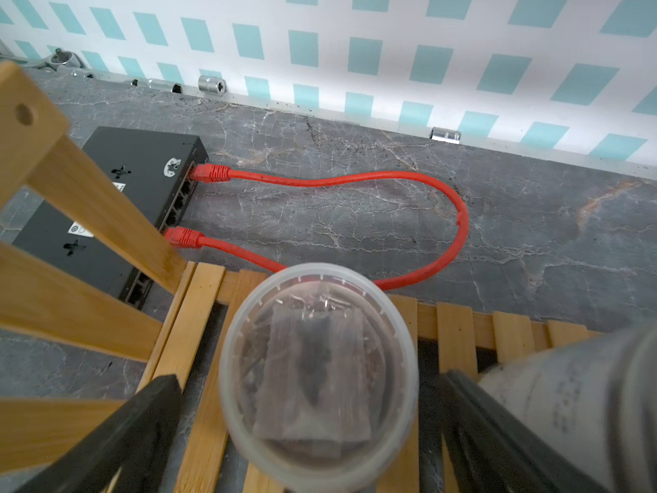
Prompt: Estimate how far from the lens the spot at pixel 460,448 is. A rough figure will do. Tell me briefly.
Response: About 9 centimeters from the camera.

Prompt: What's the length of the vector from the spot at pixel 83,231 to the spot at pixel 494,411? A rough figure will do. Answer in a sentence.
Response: I'd say 25 centimeters.

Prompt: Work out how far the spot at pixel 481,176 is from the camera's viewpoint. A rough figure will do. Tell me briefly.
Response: Roughly 25 centimeters from the viewpoint.

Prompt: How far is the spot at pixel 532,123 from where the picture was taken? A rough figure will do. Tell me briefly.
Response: Approximately 28 centimeters.

